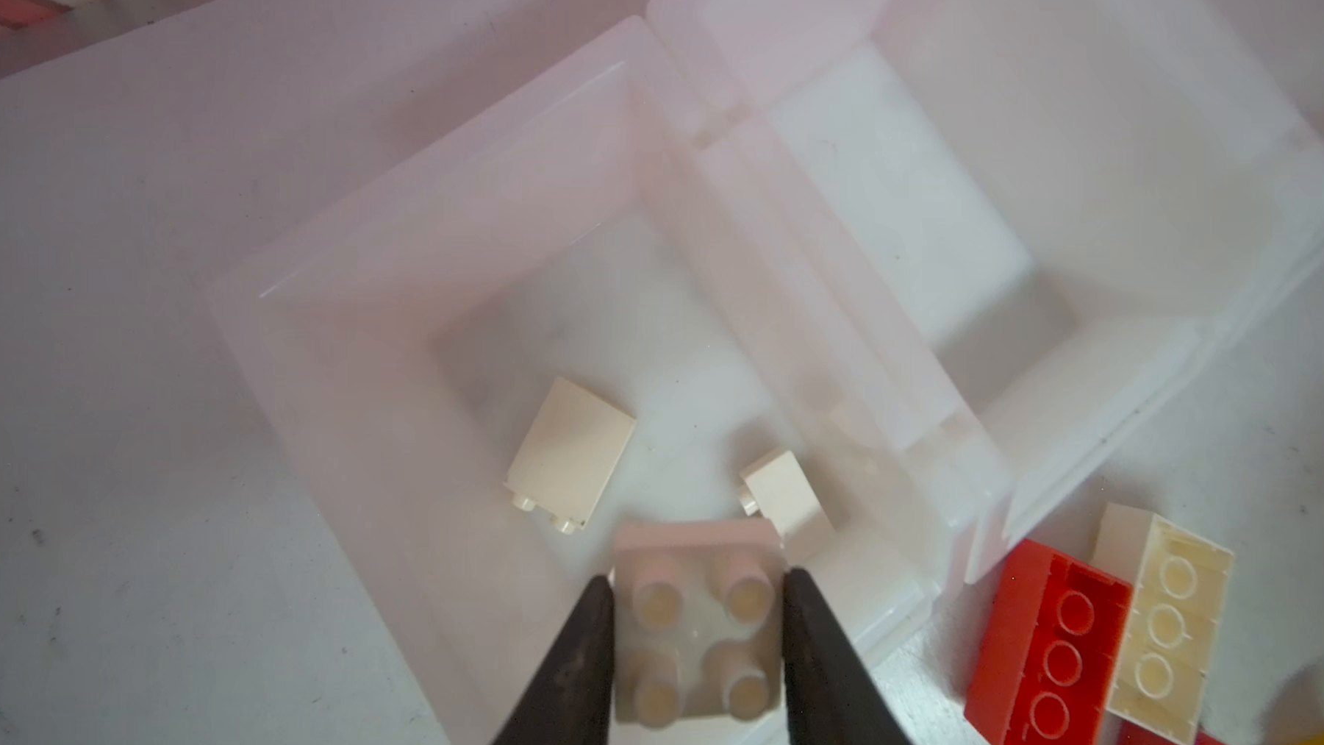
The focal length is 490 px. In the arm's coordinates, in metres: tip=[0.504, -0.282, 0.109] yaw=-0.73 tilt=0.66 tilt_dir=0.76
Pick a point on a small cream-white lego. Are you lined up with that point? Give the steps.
Small cream-white lego: at (699, 626)
Where the gripper would land if it went straight down: (686, 612)
Error right in the picture ~ 0.001 m
Error up in the picture ~ 0.001 m
Picture right, in the arm's axes = (cos(yaw), sin(yaw)) = (cos(-0.73), sin(-0.73)) = (0.745, -0.667)
Picture up, in the arm's axes = (-sin(yaw), cos(yaw)) = (0.667, 0.745)
Move = error right * picture right + error up * picture up = 0.001 * (0.745, -0.667) + 0.001 * (0.667, 0.745) = (0.001, 0.000) m
Goal = tip + move = (0.504, -0.282) + (0.001, 0.000) = (0.505, -0.282) m
Distance to move = sqrt(0.001**2 + 0.000**2) = 0.001 m
Lined up (within 0.02 m)? 0.001 < 0.02, so yes
